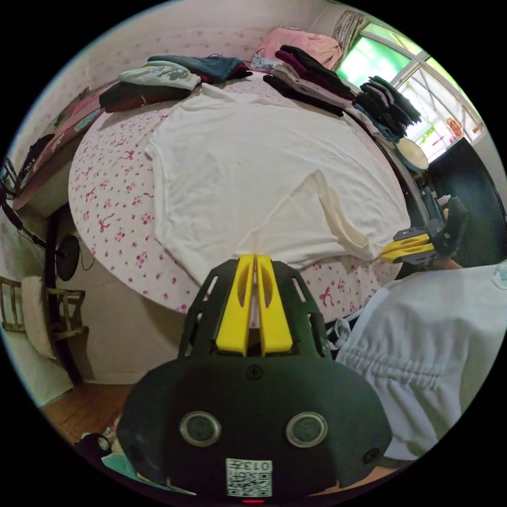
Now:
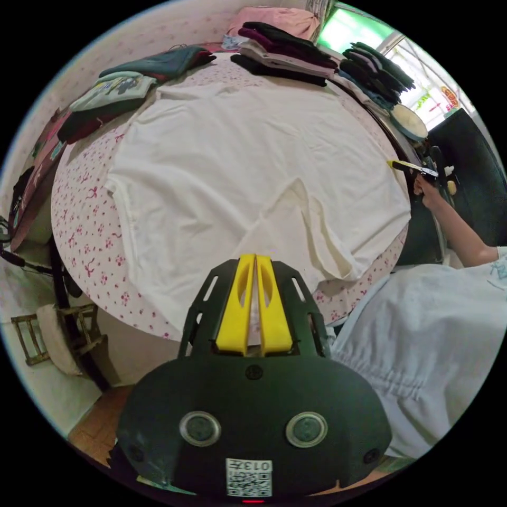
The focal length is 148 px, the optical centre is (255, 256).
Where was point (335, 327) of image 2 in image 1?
[350, 321]
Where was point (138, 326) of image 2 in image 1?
[149, 294]
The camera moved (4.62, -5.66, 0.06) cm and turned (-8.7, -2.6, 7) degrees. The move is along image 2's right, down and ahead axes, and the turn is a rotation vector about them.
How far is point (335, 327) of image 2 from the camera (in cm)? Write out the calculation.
Match in image 1: (350, 321)
Lens distortion: too large to triangulate
Depth ≈ 18.9 cm
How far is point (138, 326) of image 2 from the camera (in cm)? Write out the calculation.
Match in image 1: (149, 294)
Lens distortion: too large to triangulate
Depth ≈ 14.1 cm
